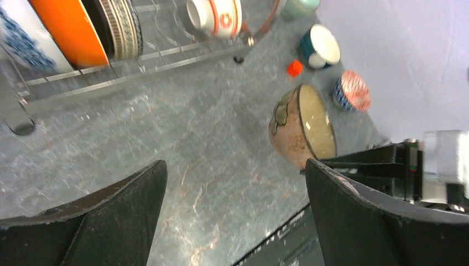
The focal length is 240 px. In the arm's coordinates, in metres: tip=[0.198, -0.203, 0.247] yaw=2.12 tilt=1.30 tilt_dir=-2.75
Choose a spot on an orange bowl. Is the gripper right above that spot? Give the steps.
Orange bowl: pixel (62, 14)
Spot straight below the gripper: (154, 201)
Offset right in the image ≈ -0.133 m
Offset up in the image ≈ 0.158 m
Image right, in the arm's axes = (cos(yaw), sin(yaw)) = (cos(2.12), sin(2.12)) = (-0.522, 0.853)
Image up, in the arm's axes = (-sin(yaw), cos(yaw)) = (-0.853, -0.522)
Move = offset right · image right + offset up · image up = -0.133 · (-0.522, 0.853) + 0.158 · (-0.853, -0.522) = (-0.065, -0.196) m
New position = tip + move = (0.198, -0.203) + (-0.065, -0.196) = (0.133, -0.399) m
Length of the move = √((-0.065)² + (-0.196)²) = 0.206 m
Lined up (within 0.02 m)? 0.206 ≥ 0.02, so no
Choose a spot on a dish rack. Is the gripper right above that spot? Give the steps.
Dish rack: pixel (178, 47)
Spot straight below the gripper: (154, 201)
Offset right in the image ≈ 0.009 m
Offset up in the image ≈ 0.278 m
Image right, in the arm's axes = (cos(yaw), sin(yaw)) = (cos(2.12), sin(2.12)) = (-0.522, 0.853)
Image up, in the arm's axes = (-sin(yaw), cos(yaw)) = (-0.853, -0.522)
Move = offset right · image right + offset up · image up = 0.009 · (-0.522, 0.853) + 0.278 · (-0.853, -0.522) = (-0.242, -0.137) m
New position = tip + move = (0.198, -0.203) + (-0.242, -0.137) = (-0.044, -0.340) m
Length of the move = √((-0.242)² + (-0.137)²) = 0.278 m
Lined up (within 0.02 m)? 0.278 ≥ 0.02, so no
